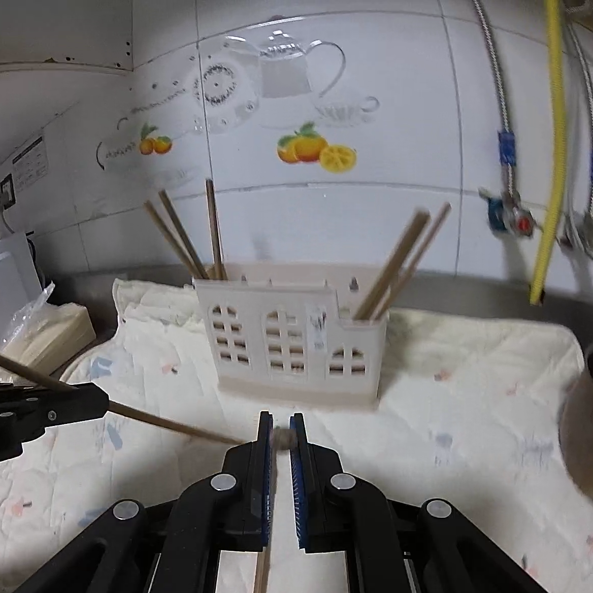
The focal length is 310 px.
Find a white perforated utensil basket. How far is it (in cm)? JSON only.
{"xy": [282, 334], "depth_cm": 30.0}
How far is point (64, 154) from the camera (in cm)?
42.3
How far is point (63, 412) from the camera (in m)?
0.137
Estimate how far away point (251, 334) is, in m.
0.312
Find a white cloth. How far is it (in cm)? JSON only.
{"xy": [462, 425], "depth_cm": 28.3}
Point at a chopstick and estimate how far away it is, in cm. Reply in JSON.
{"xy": [380, 290], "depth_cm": 23.7}
